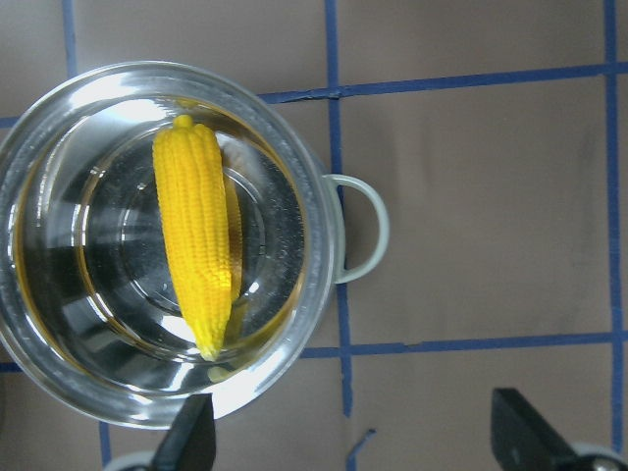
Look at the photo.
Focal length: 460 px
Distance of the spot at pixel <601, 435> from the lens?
16.2 in.
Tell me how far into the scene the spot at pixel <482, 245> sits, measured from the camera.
16.0 in.
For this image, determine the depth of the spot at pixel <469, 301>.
16.2 in.
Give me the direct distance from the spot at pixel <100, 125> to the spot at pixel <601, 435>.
19.6 in.
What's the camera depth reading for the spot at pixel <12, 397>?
17.7 in.
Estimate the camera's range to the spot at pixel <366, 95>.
16.0 in.
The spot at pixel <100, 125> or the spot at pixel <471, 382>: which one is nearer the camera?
The spot at pixel <100, 125>.
